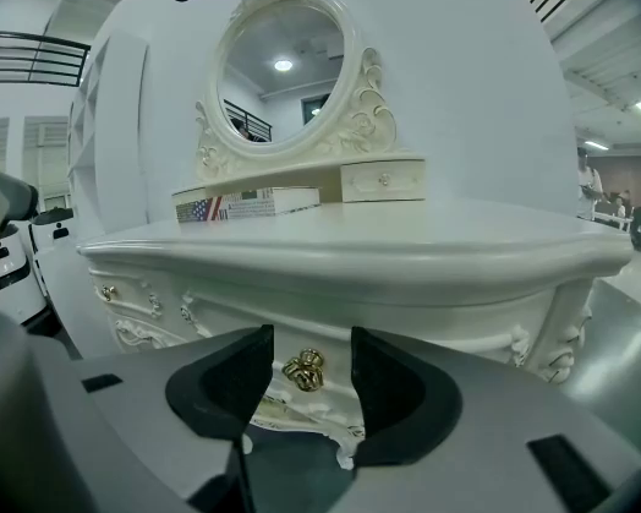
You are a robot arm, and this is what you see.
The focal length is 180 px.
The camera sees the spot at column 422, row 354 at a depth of 67 mm.
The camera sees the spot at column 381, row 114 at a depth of 370 mm.
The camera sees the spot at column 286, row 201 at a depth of 238 mm.
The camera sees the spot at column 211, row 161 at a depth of 512 mm.
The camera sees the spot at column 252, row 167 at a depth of 495 mm.
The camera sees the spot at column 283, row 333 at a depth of 117 mm.
